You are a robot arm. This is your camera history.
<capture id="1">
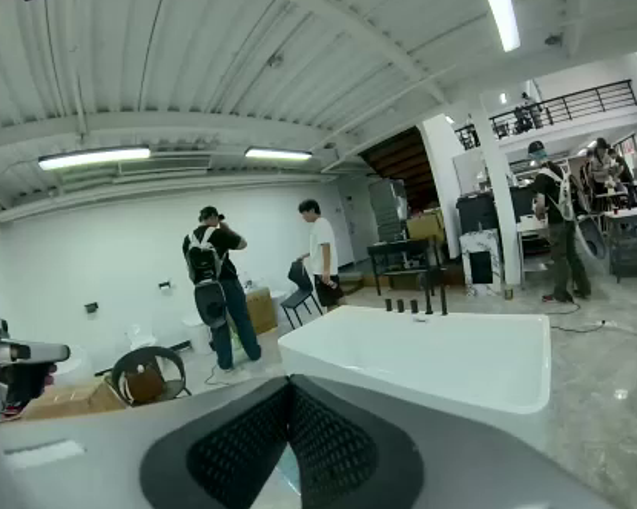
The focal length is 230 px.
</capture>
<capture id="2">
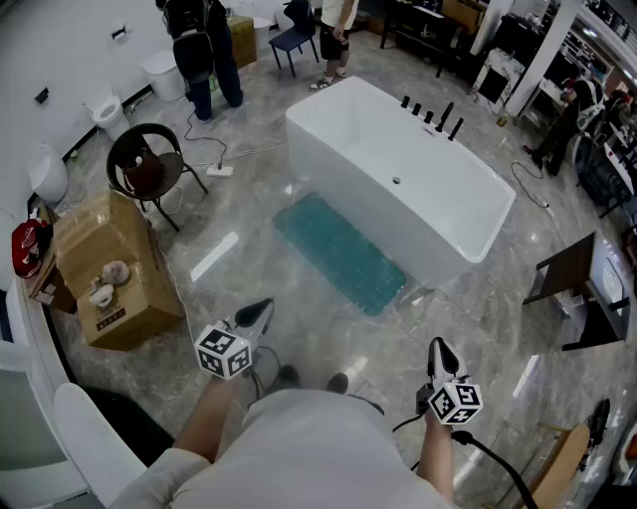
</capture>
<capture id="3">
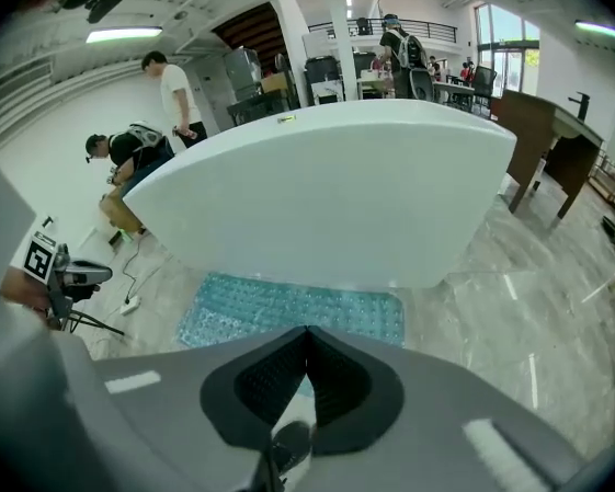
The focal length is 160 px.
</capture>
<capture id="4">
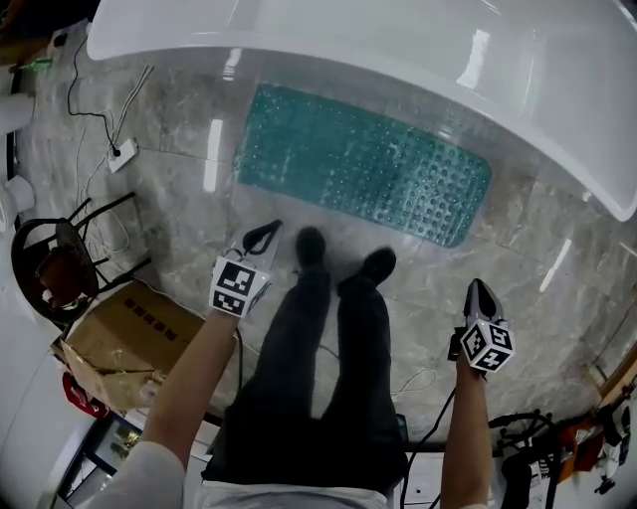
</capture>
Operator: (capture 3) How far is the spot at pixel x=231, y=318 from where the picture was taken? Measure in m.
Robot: The spot at pixel x=231, y=318 has a depth from the camera of 0.66 metres.
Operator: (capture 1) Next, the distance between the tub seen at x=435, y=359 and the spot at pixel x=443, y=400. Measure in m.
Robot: The real-world distance between the tub seen at x=435, y=359 and the spot at pixel x=443, y=400 is approximately 0.75 metres.
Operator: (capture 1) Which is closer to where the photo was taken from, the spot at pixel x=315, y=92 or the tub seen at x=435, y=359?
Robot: Looking at the spot at pixel x=315, y=92 and the tub seen at x=435, y=359, the camera sits closer to the tub seen at x=435, y=359.
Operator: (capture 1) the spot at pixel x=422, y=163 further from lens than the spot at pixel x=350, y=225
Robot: Nope
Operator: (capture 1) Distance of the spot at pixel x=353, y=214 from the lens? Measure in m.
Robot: Measured from the camera, the spot at pixel x=353, y=214 is 6.56 metres away.
